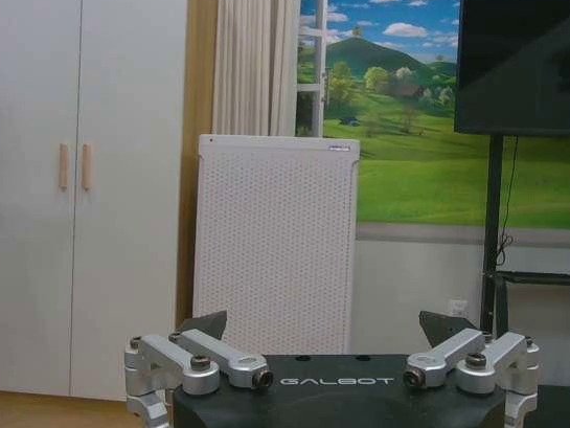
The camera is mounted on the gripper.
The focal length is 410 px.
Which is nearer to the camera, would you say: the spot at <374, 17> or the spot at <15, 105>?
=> The spot at <15, 105>.
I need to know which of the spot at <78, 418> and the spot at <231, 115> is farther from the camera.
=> The spot at <231, 115>.
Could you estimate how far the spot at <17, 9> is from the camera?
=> 1.52 m.
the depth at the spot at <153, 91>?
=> 1.47 m.
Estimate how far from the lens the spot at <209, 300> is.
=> 1.41 m.
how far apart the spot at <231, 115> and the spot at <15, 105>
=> 0.79 m.
